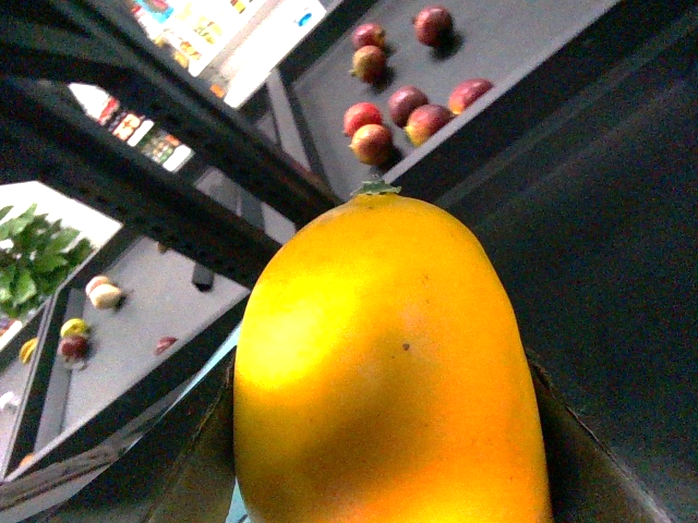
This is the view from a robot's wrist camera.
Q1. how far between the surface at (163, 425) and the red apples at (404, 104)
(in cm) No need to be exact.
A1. Roughly 80 cm.

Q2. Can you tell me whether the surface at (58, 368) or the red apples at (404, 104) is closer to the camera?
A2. The red apples at (404, 104).

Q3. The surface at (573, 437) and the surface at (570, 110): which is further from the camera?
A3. The surface at (570, 110).

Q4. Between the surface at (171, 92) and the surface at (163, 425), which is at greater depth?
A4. The surface at (171, 92).

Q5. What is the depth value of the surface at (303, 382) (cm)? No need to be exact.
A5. Roughly 7 cm.

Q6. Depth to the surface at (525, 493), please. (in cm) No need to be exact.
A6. Roughly 7 cm.

